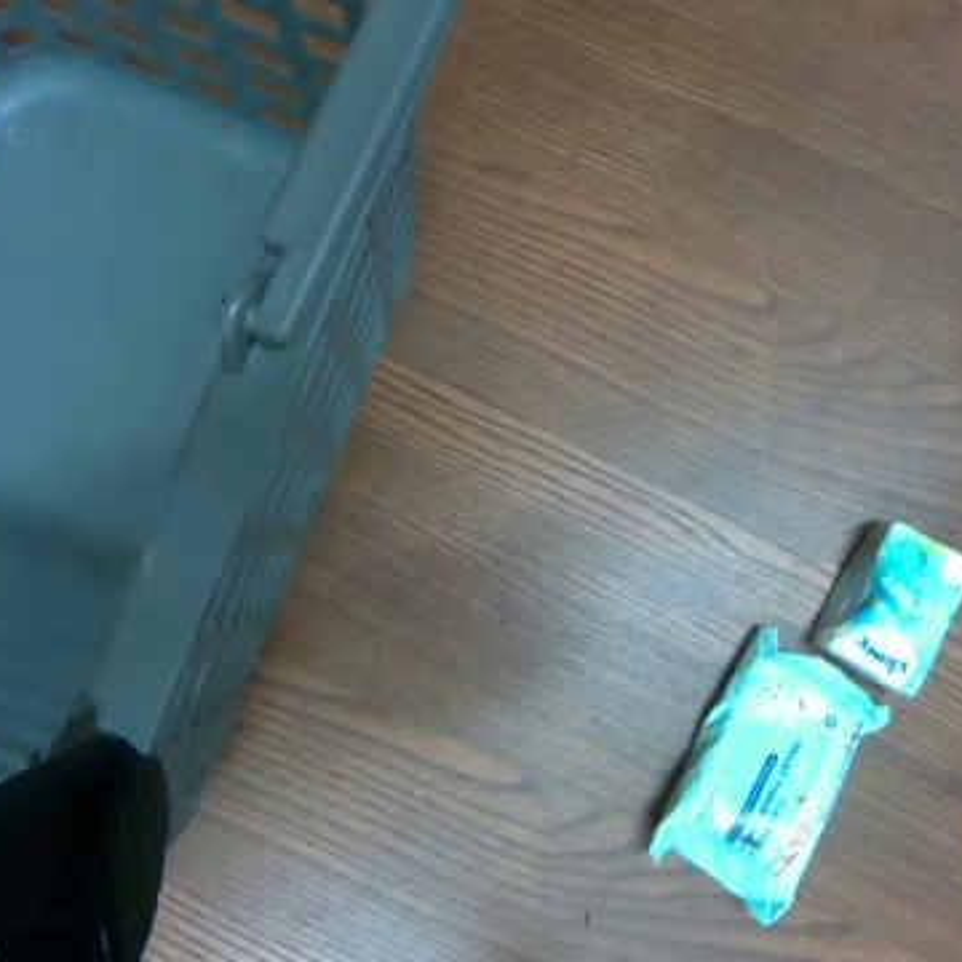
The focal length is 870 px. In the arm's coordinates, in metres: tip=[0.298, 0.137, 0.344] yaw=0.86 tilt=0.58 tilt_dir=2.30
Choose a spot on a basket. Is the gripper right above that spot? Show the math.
Basket: at (62, 199)
Going straight down, the gripper lands at: (504, 631)
Error right in the picture ~ -0.222 m
Error up in the picture ~ 0.209 m
Picture right, in the arm's axes = (cos(yaw), sin(yaw)) = (cos(0.86), sin(0.86)) = (0.652, 0.758)
Picture up, in the arm's axes = (-sin(yaw), cos(yaw)) = (-0.758, 0.652)
Move = error right * picture right + error up * picture up = -0.222 * (0.652, 0.758) + 0.209 * (-0.758, 0.652) = (-0.303, -0.032) m
Target = tip + move = (0.298, 0.137) + (-0.303, -0.032) = (-0.005, 0.105) m
Length of the move = sqrt((-0.303)**2 + (-0.032)**2) = 0.305 m
Lined up (within 0.02 m)? 0.305 >= 0.02, so no
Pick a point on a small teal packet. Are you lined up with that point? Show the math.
Small teal packet: at (792, 717)
Going straight down, the gripper lands at: (504, 631)
Error right in the picture ~ 0.142 m
Error up in the picture ~ -0.040 m
Picture right, in the arm's axes = (cos(yaw), sin(yaw)) = (cos(0.86), sin(0.86)) = (0.652, 0.758)
Picture up, in the arm's axes = (-sin(yaw), cos(yaw)) = (-0.758, 0.652)
Move = error right * picture right + error up * picture up = 0.142 * (0.652, 0.758) + (-0.040) * (-0.758, 0.652) = (0.123, 0.082) m
Target = tip + move = (0.298, 0.137) + (0.123, 0.082) = (0.421, 0.219) m
Length of the move = sqrt(0.123**2 + 0.082**2) = 0.148 m
Lined up (within 0.02 m)? 0.148 >= 0.02, so no
